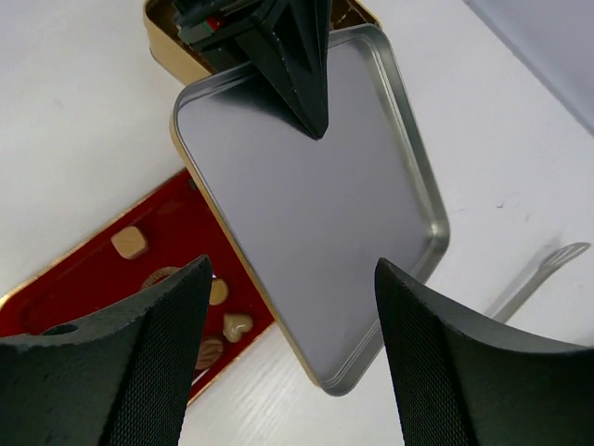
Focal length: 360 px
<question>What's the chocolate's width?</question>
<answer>The chocolate has a width of 0.026 m.</answer>
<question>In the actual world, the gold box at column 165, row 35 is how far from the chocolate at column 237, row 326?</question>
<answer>The distance from the gold box to the chocolate is 0.271 m.</answer>
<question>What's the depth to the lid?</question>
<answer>From the viewpoint of this photo, the lid is 0.214 m away.</answer>
